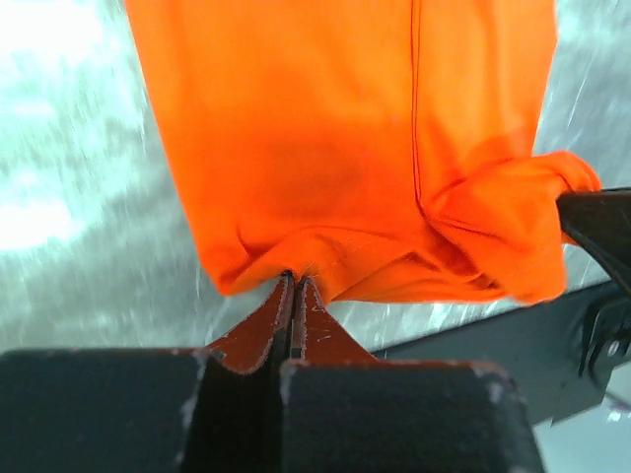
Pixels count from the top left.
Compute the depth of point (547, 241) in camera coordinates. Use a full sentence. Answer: Point (547, 241) is at a depth of 16.9 cm.
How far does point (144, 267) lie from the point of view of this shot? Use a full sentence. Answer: Point (144, 267) appears at a camera distance of 16.3 cm.
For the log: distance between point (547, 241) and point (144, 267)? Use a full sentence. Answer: From point (547, 241) to point (144, 267) it is 17.6 cm.
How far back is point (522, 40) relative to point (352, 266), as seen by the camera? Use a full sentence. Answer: The depth gap between point (352, 266) and the farther point (522, 40) is 3.3 cm.
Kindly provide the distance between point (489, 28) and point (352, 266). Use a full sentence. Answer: The actual distance between point (489, 28) and point (352, 266) is close to 13.5 cm.
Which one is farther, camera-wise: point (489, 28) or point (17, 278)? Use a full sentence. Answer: Given point (489, 28) and point (17, 278), the farther one from the lens is point (489, 28).
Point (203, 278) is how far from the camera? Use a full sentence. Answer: From the viewpoint of this photo, point (203, 278) is 17.4 cm away.
